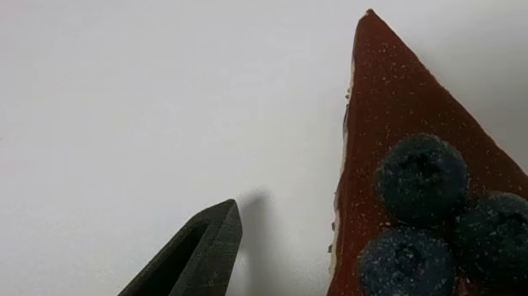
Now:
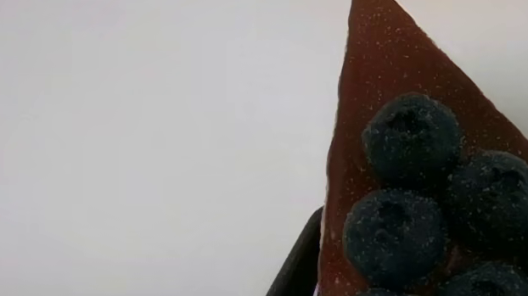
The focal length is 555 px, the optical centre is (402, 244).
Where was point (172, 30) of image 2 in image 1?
out of view
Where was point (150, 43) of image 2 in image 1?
out of view
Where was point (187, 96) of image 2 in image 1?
out of view
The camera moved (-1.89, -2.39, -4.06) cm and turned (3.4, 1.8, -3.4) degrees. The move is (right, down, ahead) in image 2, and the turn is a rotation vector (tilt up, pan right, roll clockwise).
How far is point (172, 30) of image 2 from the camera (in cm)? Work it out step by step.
Same point in image 1: out of view, so can't triangulate
Estimated depth ≈ 21.4 cm
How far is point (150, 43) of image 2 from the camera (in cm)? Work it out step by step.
Same point in image 1: out of view, so can't triangulate
Estimated depth ≈ 21.1 cm
